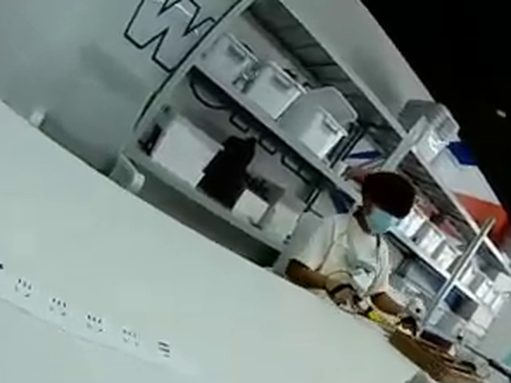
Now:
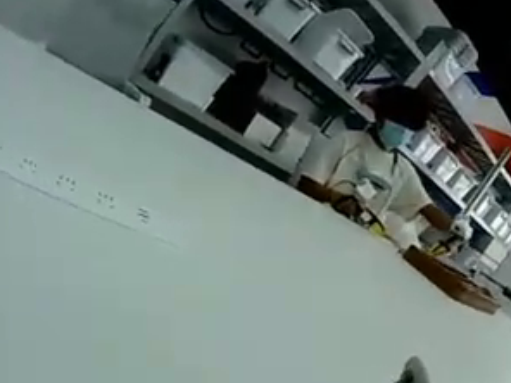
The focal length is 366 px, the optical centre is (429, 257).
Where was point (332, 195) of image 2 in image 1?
[327, 283]
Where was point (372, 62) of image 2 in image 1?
[356, 137]
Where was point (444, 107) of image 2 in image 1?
[426, 180]
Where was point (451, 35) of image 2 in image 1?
[432, 109]
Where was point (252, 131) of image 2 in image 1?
[241, 207]
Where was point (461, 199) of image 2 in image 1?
[446, 269]
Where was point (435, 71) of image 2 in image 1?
[417, 147]
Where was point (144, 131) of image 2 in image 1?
[146, 238]
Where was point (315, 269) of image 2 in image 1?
[310, 378]
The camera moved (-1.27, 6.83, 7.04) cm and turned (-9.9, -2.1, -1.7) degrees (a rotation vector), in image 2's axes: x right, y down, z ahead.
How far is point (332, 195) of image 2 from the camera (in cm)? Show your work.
Match in image 1: (327, 283)
Lens distortion: small
Corrected for the turn = (327, 283) rotated by (9.9, 2.1, 1.7) degrees = (341, 217)
Shift in y = 217 − 195 = 22 px
Pixels from centre = 217 − 257 = -40 px
Depth = (focal length × move down − pixels from centre × move ahead) / shift = (366 × 6.83 − (-40) × 7.04) / 22 = (2499.78 − (-281.6)) / 22 = 2781.38 / 22 = 126.4 cm
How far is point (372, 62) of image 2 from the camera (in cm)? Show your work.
Match in image 1: (356, 137)
Lens distortion: too large to triangulate
Depth by eye ≈ 263.8 cm
